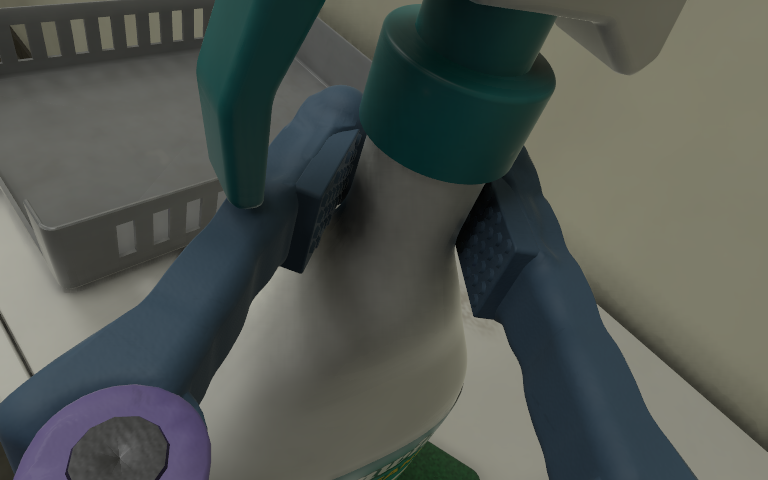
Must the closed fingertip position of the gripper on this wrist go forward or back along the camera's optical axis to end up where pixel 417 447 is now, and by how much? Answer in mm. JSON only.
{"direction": "forward", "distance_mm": 56}

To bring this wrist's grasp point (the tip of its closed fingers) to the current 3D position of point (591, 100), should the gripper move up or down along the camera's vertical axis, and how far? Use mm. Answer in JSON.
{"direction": "up", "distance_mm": 96}

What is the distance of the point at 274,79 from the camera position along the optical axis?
7.1 centimetres

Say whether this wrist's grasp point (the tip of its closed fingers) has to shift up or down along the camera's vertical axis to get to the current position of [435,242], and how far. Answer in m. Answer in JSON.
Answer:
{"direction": "down", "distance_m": 0.021}

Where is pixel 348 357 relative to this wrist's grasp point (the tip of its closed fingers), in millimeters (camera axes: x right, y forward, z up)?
(-15, -8, -48)

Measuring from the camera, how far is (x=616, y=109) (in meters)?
0.423

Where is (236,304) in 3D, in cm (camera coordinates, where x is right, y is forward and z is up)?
(-2.2, 7.9, -1.0)

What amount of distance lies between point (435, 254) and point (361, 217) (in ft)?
0.060

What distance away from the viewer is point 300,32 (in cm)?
6.7

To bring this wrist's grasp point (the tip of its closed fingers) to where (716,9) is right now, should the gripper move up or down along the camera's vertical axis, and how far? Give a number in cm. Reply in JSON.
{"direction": "up", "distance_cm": 13.5}

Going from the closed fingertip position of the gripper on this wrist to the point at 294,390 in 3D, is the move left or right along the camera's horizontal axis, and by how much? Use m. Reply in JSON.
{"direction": "left", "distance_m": 0.029}

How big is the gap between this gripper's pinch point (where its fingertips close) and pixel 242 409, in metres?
0.078

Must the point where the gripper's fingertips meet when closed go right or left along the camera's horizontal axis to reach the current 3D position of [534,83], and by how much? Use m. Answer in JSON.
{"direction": "right", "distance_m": 0.019}

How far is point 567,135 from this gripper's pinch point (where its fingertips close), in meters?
0.369

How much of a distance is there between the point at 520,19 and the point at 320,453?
0.400 ft

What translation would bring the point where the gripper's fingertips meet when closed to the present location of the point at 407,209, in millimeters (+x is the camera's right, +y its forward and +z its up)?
(-2, -30, -14)

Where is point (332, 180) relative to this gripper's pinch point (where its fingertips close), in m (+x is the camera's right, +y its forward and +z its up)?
(-0.017, -0.032, -0.009)

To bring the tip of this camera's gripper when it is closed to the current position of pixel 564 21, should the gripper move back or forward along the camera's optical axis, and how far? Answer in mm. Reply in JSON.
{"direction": "back", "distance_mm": 28}

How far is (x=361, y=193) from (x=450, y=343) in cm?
6.5

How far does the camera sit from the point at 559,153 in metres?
0.472
